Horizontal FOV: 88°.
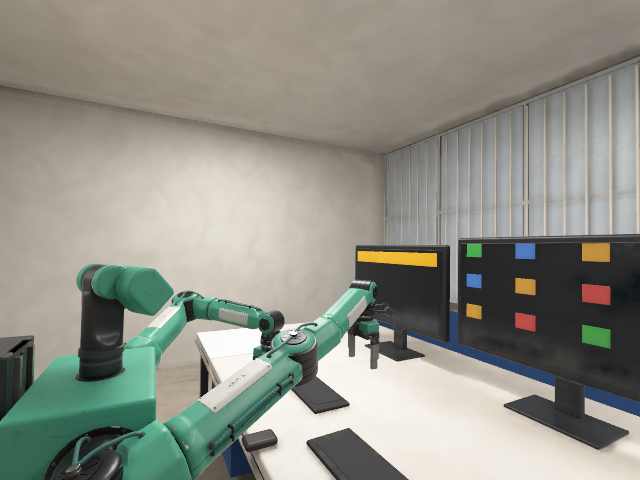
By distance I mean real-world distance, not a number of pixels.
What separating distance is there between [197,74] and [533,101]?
322.1 centimetres

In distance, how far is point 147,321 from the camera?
3.854 meters

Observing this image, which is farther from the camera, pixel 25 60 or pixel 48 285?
pixel 48 285

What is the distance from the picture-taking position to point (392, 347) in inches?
91.73

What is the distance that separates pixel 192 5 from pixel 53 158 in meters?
2.474

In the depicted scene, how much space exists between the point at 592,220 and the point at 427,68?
6.226 feet

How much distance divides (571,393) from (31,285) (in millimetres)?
4500

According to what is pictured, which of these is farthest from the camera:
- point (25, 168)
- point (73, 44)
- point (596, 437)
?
point (25, 168)

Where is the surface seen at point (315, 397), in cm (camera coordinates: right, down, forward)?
(-2.1, 72.7, 151.7)

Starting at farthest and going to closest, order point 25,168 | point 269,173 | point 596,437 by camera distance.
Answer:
point 269,173 → point 25,168 → point 596,437

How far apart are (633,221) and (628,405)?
1.391 metres

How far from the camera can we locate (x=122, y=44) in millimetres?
2591

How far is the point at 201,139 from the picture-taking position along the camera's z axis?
13.641 feet

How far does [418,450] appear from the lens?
116.4 centimetres

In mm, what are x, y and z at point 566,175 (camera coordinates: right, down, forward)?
(2203, -577, 2938)

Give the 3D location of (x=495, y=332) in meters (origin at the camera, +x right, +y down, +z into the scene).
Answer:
(0.875, 0.461, 1.639)

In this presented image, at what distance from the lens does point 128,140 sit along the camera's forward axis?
12.444ft

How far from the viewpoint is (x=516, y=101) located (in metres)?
3.474

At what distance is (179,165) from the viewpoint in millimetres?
4036

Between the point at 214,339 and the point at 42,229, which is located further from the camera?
the point at 42,229

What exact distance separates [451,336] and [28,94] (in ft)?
17.475

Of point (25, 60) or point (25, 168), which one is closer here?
point (25, 60)

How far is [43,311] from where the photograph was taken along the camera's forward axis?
134.68 inches
